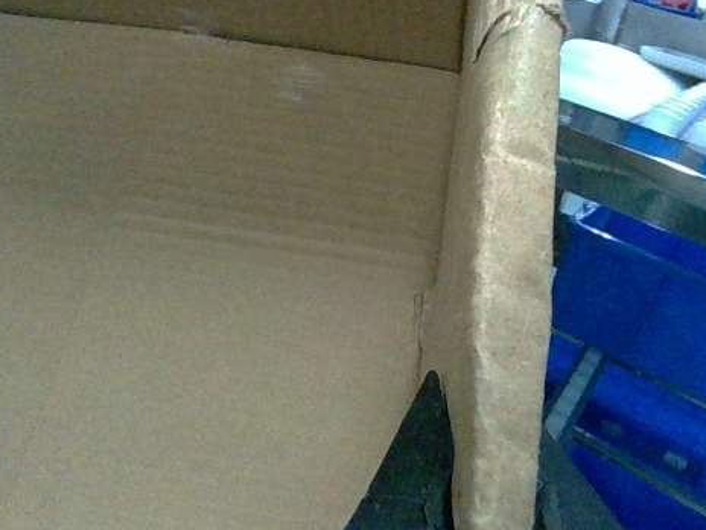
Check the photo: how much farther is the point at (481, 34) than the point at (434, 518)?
41 millimetres.
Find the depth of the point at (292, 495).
237 millimetres.
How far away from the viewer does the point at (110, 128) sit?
306 millimetres.
